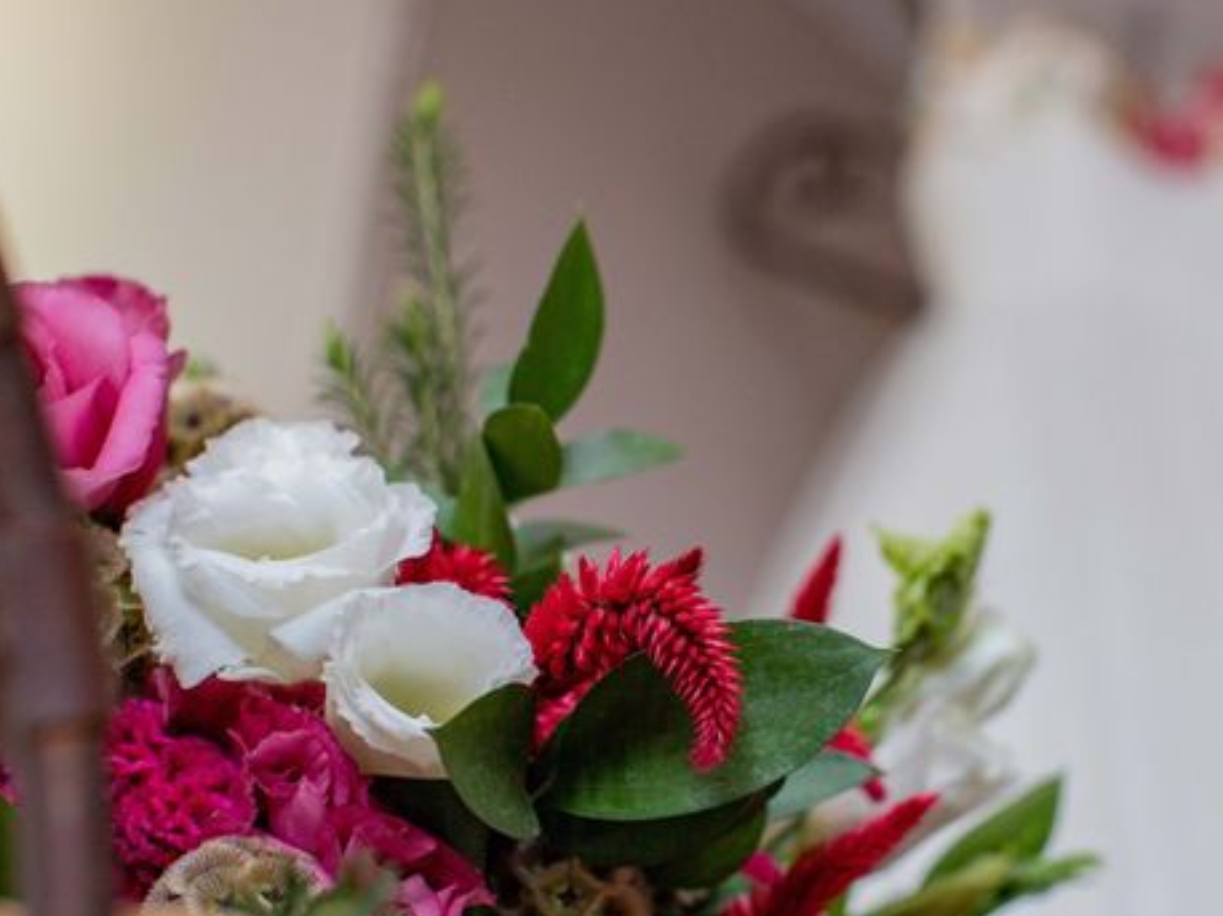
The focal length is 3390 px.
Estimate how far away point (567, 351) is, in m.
0.854
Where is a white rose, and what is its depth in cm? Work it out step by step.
Position in the image: (265, 546)
Endpoints: (145, 618), (383, 474)
Size in the image = √((383 - 145)² + (618 - 474)²) = 278 px
Physical size ≈ 6.0 cm
Distance from the camera = focal length × physical size / size in the image = 3390 × 6.0 / 278 = 73.2 cm
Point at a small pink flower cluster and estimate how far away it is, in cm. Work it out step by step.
Position in the image: (265, 794)
Endpoints: (108, 730), (484, 882)
Size in the image = √((484 - 108)² + (882 - 730)²) = 406 px
Physical size ≈ 8.6 cm
Distance from the camera = focal length × physical size / size in the image = 3390 × 8.6 / 406 = 71.8 cm
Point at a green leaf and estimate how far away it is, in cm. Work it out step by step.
Position in the image: (658, 730)
Endpoints: (548, 797), (882, 658)
Size in the image = √((882 - 548)² + (797 - 658)²) = 362 px
Physical size ≈ 7.9 cm
Distance from the camera = focal length × physical size / size in the image = 3390 × 7.9 / 362 = 74.0 cm
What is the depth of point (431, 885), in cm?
73.5
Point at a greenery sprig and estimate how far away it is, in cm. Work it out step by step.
Position in the image: (425, 319)
Endpoints: (409, 474), (431, 84)
Size in the image = √((431 - 409)² + (474 - 84)²) = 391 px
Physical size ≈ 10.0 cm
Distance from the camera = focal length × physical size / size in the image = 3390 × 10.0 / 391 = 86.7 cm
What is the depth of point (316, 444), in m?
0.754
